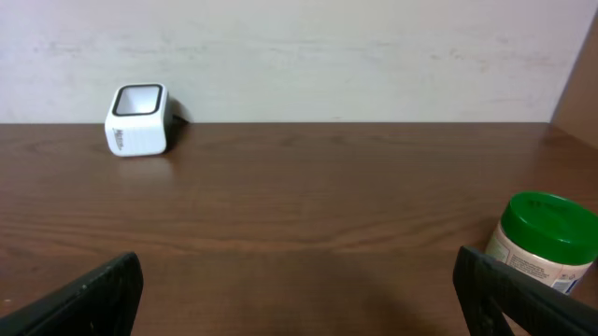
The TCP must translate sideways to align with the jar @ x=545, y=236, by 7 inches right.
The approach depth from the fingertips to the jar @ x=545, y=236 is about 4 inches.
